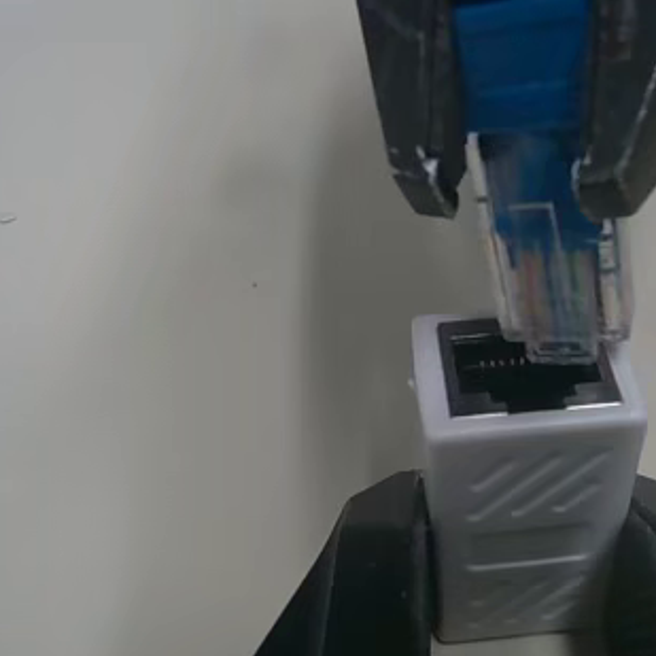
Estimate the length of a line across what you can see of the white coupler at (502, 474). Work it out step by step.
Physical size: about 2.0 cm
Endpoints: (425, 481), (637, 463)
Size in pixels = sqrt((637 - 425)^2 + (481 - 463)^2) = 213 px
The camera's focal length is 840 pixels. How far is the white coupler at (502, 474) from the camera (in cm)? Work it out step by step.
Depth = focal length * physical size / size in pixels = 840 * 2.0 / 213 = 7.9 cm
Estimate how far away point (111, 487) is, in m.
0.115
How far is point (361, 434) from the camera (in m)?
0.120
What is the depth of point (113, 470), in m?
0.117
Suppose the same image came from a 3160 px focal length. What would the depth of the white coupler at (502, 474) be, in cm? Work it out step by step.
Depth = focal length * physical size / size in pixels = 3160 * 2.0 / 213 = 29.7 cm
